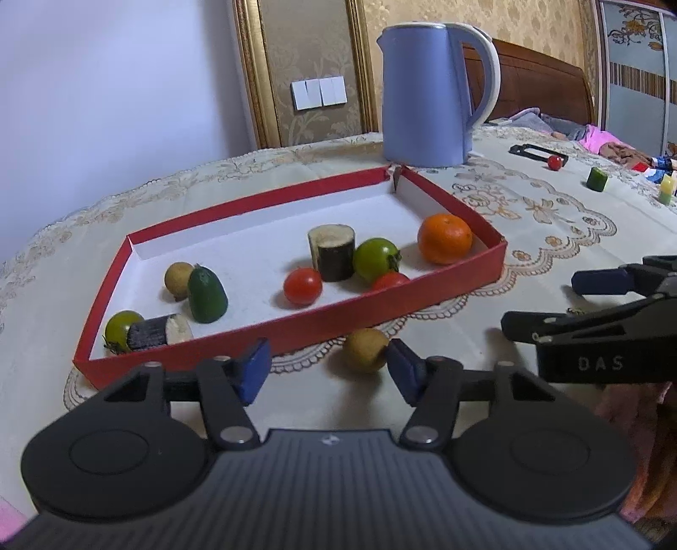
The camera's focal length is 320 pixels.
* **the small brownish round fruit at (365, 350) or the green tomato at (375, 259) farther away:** The green tomato
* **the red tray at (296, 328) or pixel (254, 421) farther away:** The red tray at (296, 328)
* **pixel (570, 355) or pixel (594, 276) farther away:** Pixel (594, 276)
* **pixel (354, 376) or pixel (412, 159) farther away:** Pixel (412, 159)
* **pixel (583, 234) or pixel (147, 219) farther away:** Pixel (147, 219)
